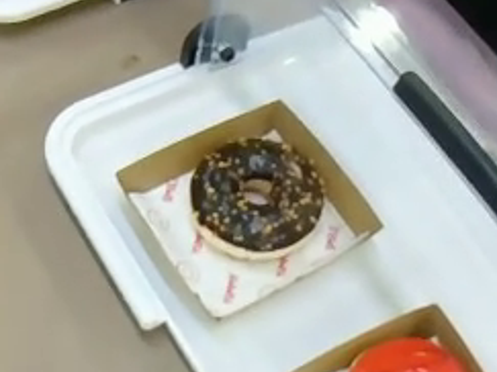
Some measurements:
Operator: Let me know whether the chocolate donut @ (258, 193) exceeds 40 mm in width. (yes/no)
Robot: yes
